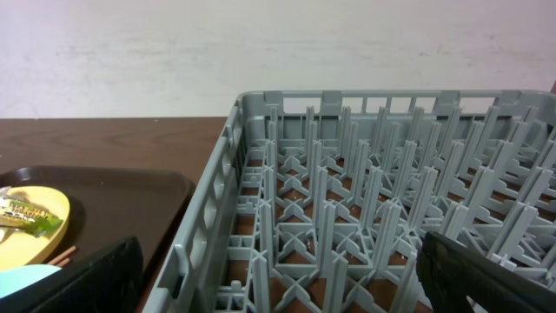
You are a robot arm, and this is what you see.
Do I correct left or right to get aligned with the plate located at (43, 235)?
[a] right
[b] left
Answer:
b
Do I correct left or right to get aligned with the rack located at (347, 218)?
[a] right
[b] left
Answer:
a
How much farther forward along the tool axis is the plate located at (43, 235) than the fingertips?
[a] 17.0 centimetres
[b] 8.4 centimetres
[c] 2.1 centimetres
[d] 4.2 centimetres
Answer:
a
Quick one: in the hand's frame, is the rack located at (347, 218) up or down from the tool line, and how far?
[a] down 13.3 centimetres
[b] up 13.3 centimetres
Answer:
a
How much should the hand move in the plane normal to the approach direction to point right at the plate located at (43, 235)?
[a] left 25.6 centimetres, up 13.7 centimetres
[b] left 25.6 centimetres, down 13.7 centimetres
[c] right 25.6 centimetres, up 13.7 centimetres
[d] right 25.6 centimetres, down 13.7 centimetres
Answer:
b
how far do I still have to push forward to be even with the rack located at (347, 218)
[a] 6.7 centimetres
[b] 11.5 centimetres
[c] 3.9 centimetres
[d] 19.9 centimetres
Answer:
d
